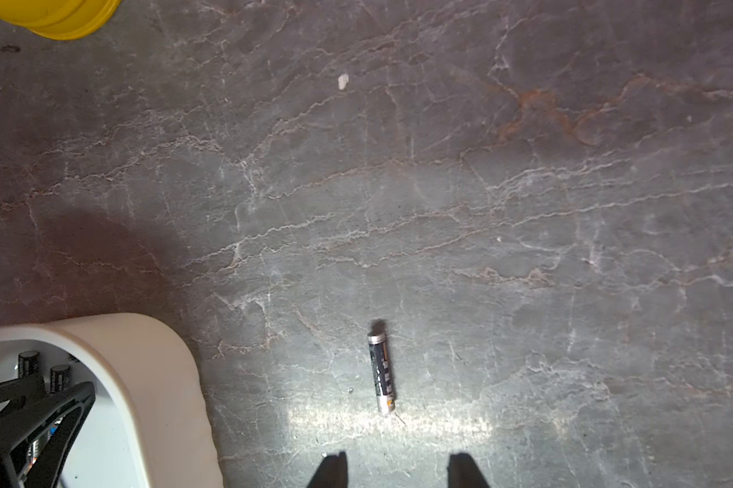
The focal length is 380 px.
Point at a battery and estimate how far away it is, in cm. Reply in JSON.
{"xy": [377, 338], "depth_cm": 20.6}
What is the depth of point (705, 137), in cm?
17.8
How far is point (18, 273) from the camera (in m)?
0.243
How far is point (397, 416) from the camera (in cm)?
22.0
